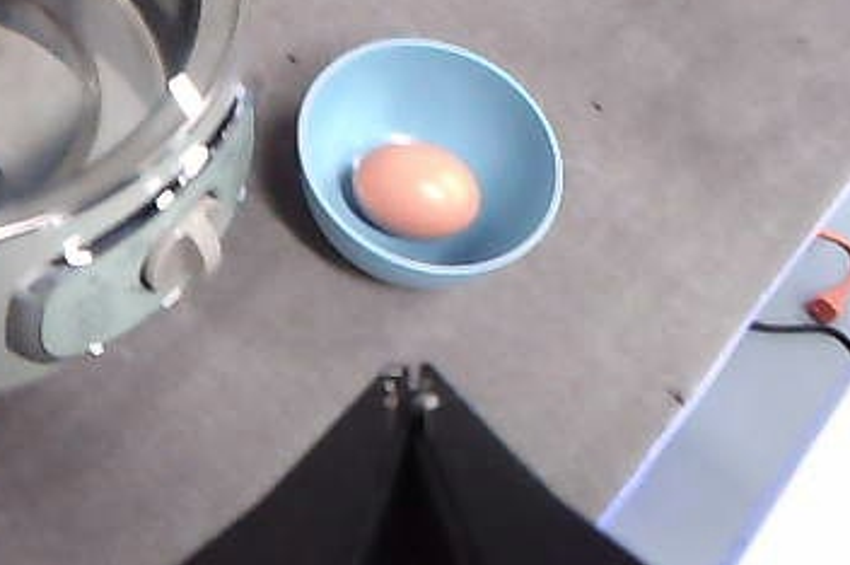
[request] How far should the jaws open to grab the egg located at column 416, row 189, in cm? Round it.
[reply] 6 centimeters.
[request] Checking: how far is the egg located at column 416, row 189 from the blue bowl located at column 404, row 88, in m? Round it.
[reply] 0.05 meters.
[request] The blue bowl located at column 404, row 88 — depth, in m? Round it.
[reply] 0.52 meters.
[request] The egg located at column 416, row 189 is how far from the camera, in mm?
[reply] 504 millimeters.
